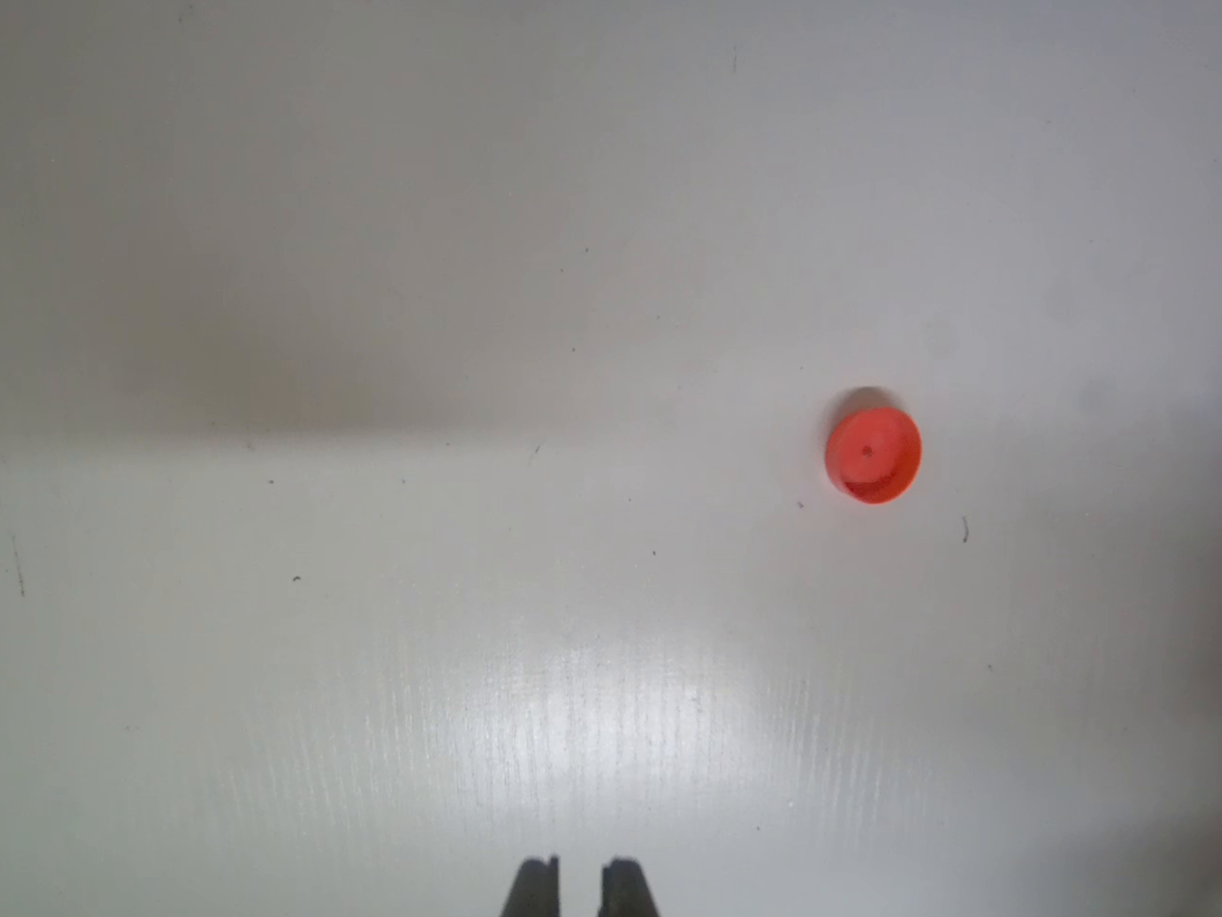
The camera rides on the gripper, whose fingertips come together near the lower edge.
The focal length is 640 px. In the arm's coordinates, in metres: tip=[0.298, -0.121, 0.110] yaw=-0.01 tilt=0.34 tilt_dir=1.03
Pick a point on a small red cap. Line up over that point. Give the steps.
Small red cap: at (872, 449)
Where the gripper would land: (525, 652)
Offset right in the picture ≈ 0.103 m
Offset up in the picture ≈ 0.055 m
Picture right, in the arm's axes = (cos(yaw), sin(yaw)) = (cos(-0.01), sin(-0.01)) = (1.000, -0.010)
Picture up, in the arm's axes = (-sin(yaw), cos(yaw)) = (0.010, 1.000)
Move = offset right × picture right + offset up × picture up = 0.103 × (1.000, -0.010) + 0.055 × (0.010, 1.000) = (0.104, 0.054) m
Goal = tip + move = (0.298, -0.121) + (0.104, 0.054) = (0.402, -0.067) m
Length of the move = √(0.104² + 0.054²) = 0.117 m
Lined up already (within 0.02 m)? 0.117 ≥ 0.02, so no
